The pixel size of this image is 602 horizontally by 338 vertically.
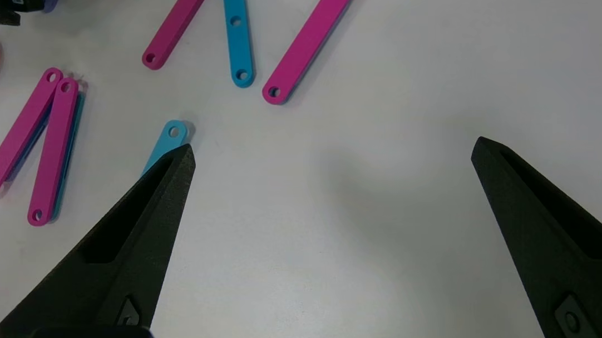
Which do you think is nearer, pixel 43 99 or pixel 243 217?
pixel 243 217

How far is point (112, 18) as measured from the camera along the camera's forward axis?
33.8 centimetres

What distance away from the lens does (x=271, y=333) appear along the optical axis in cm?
25.6

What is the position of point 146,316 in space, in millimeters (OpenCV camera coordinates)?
(-37, 35, 86)

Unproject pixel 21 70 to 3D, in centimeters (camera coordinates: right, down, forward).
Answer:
(-26.6, -9.4, 34.5)

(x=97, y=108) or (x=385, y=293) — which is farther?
(x=97, y=108)

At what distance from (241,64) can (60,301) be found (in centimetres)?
25.3

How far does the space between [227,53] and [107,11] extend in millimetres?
134

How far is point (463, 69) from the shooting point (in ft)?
0.884

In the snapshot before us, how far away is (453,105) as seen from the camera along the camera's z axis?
265 mm

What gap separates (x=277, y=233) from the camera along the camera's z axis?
0.269 m

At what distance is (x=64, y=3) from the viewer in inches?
13.88

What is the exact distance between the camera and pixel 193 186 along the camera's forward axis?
28.9 centimetres

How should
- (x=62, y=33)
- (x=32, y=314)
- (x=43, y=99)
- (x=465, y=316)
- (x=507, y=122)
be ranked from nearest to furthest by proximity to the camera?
(x=32, y=314) → (x=465, y=316) → (x=507, y=122) → (x=43, y=99) → (x=62, y=33)

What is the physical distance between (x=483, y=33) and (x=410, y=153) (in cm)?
11.0

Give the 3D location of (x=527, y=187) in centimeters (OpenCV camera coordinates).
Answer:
(5.9, 0.5, 9.3)

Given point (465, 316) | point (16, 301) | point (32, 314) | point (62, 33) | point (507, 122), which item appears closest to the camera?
point (32, 314)

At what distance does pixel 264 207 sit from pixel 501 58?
210mm

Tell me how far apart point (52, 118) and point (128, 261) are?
302 millimetres

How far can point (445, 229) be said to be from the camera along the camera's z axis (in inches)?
9.79

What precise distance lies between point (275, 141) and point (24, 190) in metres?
0.228

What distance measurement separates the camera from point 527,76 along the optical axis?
0.260 meters

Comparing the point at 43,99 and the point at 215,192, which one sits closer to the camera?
the point at 215,192
